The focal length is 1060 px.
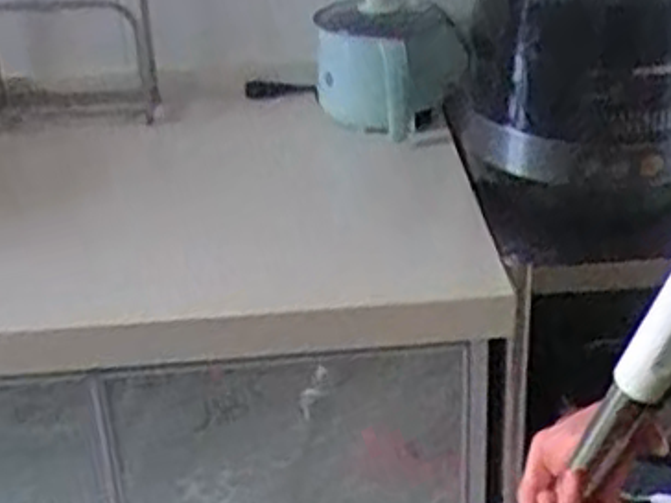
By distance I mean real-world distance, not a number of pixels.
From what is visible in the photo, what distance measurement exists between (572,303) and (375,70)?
435mm

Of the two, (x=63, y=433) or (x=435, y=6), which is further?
(x=435, y=6)

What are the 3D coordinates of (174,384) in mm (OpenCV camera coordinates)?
(-165, 136, 1107)

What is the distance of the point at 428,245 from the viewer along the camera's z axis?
1.570 m

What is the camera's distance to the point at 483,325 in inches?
42.90

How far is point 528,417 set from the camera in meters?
1.208

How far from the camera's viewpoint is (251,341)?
1072mm

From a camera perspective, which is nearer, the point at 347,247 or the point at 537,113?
the point at 537,113

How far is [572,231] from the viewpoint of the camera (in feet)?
3.561

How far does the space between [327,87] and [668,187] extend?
1.637ft

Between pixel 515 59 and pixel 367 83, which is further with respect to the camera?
pixel 367 83

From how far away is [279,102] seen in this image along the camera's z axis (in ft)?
4.860

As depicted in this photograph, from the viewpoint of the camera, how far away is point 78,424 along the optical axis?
112.6cm

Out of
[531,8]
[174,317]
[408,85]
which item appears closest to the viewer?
[174,317]

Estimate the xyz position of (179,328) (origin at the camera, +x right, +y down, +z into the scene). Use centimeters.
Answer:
(-15.1, 7.5, 104.6)

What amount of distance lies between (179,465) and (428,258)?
550mm

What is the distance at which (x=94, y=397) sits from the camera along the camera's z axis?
110.2 cm

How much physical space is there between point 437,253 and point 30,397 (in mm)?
695

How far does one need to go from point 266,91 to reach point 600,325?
1.925 feet

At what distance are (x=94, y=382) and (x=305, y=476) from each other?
0.890 feet

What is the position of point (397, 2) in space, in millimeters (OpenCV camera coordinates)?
(82, -332, 1410)

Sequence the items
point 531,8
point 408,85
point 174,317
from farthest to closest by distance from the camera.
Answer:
point 408,85, point 531,8, point 174,317

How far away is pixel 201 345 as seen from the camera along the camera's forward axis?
3.517ft
